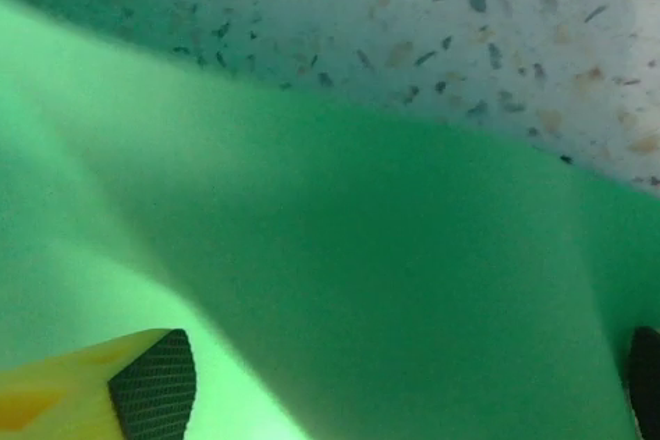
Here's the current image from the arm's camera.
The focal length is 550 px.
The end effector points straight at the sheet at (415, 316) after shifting 0.001 m right and 0.004 m up.
